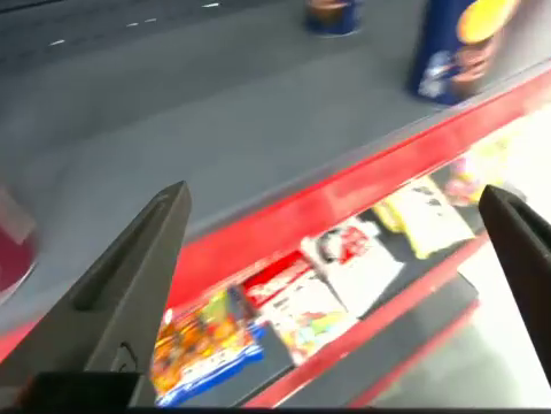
Input: how far away is point (288, 315) from the camera in this shot
A. 0.611 m
B. 0.976 m
C. 0.382 m
Output: A
Input: Depth estimate for the blue can near (455, 52), please.
A. 0.129 m
B. 0.298 m
C. 0.196 m
Output: B
Input: Quick one: depth of point (232, 27)?
A. 0.454 m
B. 0.966 m
C. 2.055 m
Output: A
Input: what depth is point (194, 229) at
A. 0.161 m
B. 0.105 m
C. 0.246 m
Output: C
Input: What is the distance between the camera and point (187, 104)?
A. 0.618 m
B. 0.343 m
Output: B
Input: Say the depth of point (427, 70).
A. 0.322 m
B. 0.190 m
Output: A
Input: What depth does the camera see point (150, 75) at?
A. 0.381 m
B. 0.220 m
Output: A
